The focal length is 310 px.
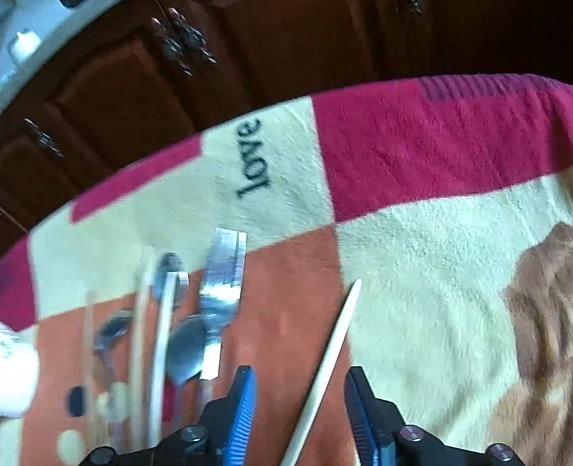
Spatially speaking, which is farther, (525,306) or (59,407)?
(59,407)

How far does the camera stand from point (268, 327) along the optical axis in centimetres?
16.9

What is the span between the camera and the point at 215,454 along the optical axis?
2.45 inches

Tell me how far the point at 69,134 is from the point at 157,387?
0.701m

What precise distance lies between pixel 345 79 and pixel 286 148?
17.95 inches

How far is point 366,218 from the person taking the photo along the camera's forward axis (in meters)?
0.182

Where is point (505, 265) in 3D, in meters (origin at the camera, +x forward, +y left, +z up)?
(0.144, -0.126, -0.012)

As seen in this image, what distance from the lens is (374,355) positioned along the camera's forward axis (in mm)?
141

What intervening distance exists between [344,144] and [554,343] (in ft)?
0.570

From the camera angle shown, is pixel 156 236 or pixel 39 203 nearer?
pixel 156 236

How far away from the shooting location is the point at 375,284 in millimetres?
164

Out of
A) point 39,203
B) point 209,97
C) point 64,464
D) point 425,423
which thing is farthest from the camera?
point 39,203

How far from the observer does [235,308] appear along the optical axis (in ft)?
0.606

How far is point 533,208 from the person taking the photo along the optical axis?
0.154 metres

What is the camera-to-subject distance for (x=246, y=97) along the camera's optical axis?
58.7cm

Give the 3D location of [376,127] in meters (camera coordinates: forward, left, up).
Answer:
(0.191, -0.058, 0.072)

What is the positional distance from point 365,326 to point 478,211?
0.104 meters

